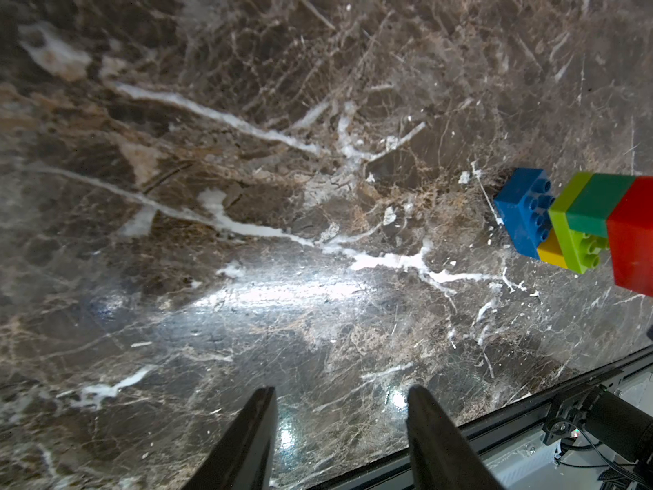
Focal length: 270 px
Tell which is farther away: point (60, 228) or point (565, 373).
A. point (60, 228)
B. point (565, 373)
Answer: B.
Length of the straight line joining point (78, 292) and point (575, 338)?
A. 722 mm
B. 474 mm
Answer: B.
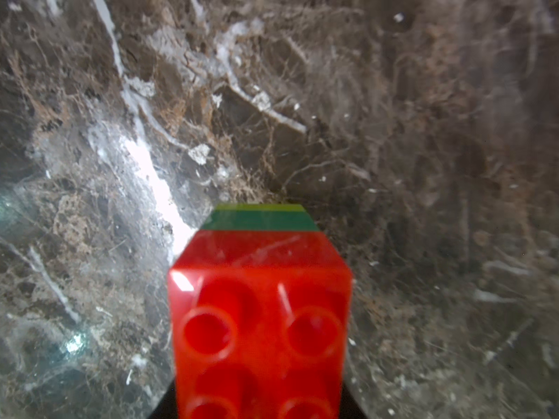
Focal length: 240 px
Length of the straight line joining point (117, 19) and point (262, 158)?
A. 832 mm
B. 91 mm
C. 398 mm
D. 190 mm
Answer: B.
